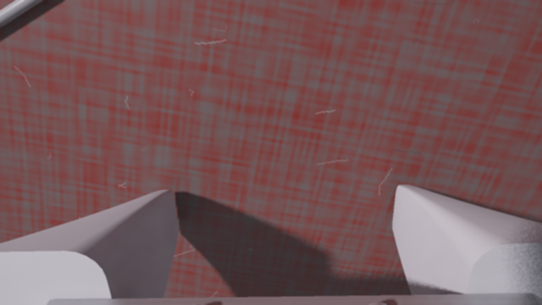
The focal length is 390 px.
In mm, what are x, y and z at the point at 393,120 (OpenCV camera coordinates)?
(37, -10, 119)

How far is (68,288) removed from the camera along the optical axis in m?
0.079

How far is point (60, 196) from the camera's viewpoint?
131 millimetres

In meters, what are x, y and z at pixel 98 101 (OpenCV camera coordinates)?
(-0.052, -0.015, 0.118)

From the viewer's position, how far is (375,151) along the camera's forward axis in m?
0.123

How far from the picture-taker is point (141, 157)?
125 millimetres

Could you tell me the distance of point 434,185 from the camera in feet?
0.418

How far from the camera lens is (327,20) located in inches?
4.22

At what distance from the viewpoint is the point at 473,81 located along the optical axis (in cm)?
11.3

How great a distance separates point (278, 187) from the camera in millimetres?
129

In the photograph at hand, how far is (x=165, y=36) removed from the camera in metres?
0.110

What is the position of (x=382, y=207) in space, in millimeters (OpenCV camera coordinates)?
(37, 19, 131)
